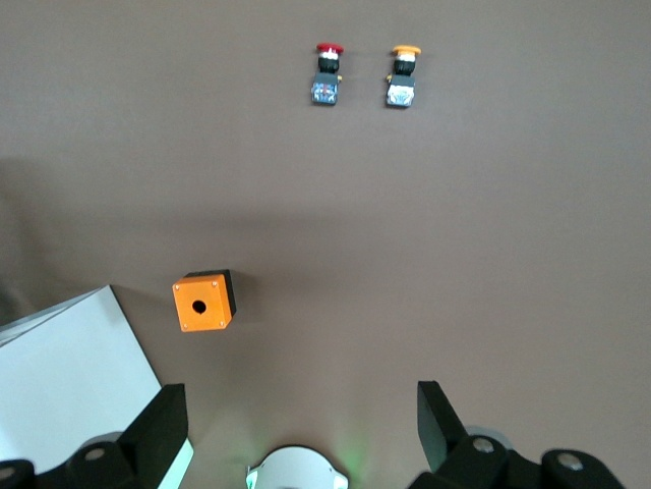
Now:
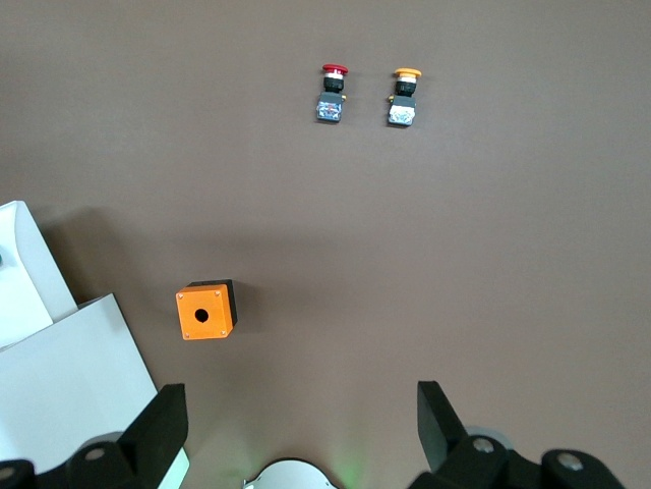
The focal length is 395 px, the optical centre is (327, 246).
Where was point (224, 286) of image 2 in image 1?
[221, 277]
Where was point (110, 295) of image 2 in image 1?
[106, 288]
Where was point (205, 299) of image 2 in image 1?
[202, 290]
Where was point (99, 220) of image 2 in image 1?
[92, 211]
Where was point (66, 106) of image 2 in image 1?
[52, 93]
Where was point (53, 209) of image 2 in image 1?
[43, 199]
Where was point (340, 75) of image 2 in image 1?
[335, 55]
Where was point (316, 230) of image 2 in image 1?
[314, 217]
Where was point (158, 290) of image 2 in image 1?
[155, 281]
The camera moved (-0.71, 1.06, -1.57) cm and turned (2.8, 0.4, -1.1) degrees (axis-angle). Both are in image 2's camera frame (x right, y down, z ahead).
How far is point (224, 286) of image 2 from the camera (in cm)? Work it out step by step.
Match in image 1: (221, 277)
Lens distortion: small
With the camera's turn undone = (221, 277) rotated by (-2.8, -0.4, 1.1) degrees = (217, 295)
Shift in y = 295 - 286 = 9 px, too small to triangulate
Depth by eye ≈ 62.5 cm
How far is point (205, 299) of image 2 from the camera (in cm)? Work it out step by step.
Match in image 1: (202, 290)
Lens distortion: small
With the camera's turn undone = (202, 290) rotated by (-2.8, -0.4, 1.1) degrees = (197, 307)
Shift in x = 197 - 205 = -8 px, too small to triangulate
Depth by eye ≈ 60.3 cm
